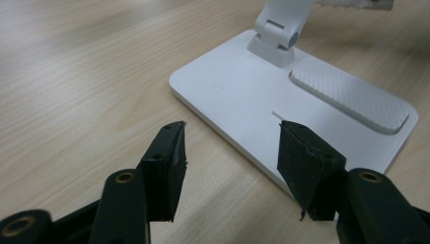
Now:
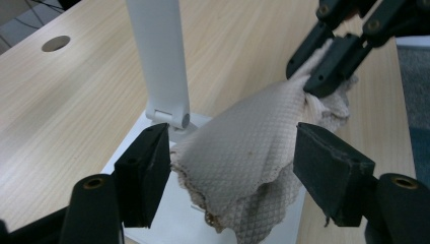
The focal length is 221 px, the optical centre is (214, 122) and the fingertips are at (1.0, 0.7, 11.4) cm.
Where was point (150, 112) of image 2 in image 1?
[261, 21]
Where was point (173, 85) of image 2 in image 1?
out of view
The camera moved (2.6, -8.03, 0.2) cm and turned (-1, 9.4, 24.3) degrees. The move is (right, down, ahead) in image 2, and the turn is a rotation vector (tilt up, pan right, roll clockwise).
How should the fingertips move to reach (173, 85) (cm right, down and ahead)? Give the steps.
Match in image 1: out of view, so can't triangulate
Depth ≈ 17.3 cm
Right of the camera = (x − centre x) × depth ÷ focal length = (173 − 214) × 17.3 ÷ 221 = -3.2 cm
Down from the camera = (y − centre y) × depth ÷ focal length = (85 − 122) × 17.3 ÷ 221 = -2.9 cm
Offset = (right, down, depth) − fingertips = (-3.2, -2.9, 17.3) − (1.0, 0.7, 11.4) = (-4.2, -3.6, 5.9) cm
Between the fingers? no
